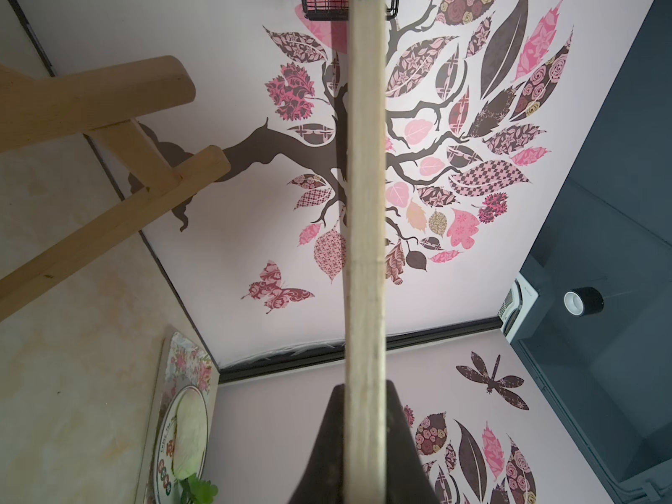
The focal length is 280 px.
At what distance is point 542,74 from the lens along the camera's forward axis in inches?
19.22

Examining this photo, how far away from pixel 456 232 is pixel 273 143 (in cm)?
49.2

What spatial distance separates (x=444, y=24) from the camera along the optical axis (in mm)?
424

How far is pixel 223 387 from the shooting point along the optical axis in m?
0.91

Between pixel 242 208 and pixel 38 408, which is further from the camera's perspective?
pixel 242 208

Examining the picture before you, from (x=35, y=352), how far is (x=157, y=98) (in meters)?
0.34

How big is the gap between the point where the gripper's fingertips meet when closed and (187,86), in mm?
170

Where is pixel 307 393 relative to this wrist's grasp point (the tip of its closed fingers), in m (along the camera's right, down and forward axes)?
(-0.091, 0.354, 0.783)

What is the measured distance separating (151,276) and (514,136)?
2.545 feet

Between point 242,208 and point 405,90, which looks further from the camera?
point 242,208

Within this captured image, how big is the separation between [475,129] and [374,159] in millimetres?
592

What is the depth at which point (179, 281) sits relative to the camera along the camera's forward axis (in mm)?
686

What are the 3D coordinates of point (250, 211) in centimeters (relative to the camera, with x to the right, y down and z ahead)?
(-17.9, -8.3, 61.6)

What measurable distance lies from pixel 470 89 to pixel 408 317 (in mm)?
640

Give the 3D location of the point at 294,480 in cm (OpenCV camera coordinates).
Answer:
(-10.0, 53.3, 73.2)

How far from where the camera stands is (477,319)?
3.269 ft

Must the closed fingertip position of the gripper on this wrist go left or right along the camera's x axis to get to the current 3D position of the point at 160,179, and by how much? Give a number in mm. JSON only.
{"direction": "left", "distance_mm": 127}

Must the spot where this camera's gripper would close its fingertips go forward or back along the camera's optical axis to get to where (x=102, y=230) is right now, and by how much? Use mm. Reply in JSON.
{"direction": "forward", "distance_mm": 118}

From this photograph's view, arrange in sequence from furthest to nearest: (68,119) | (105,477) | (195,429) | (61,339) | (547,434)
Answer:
(547,434) > (195,429) > (105,477) > (61,339) > (68,119)

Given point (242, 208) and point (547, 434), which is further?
point (547, 434)

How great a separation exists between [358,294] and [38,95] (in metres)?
0.17

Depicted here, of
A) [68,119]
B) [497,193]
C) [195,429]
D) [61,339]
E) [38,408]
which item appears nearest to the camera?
[68,119]

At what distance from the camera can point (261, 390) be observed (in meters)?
0.90

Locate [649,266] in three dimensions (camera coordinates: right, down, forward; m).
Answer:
(1.765, 0.080, 1.445)

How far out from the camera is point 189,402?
58.5 centimetres

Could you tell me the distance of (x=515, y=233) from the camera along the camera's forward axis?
75.5 cm

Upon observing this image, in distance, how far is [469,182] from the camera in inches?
24.61
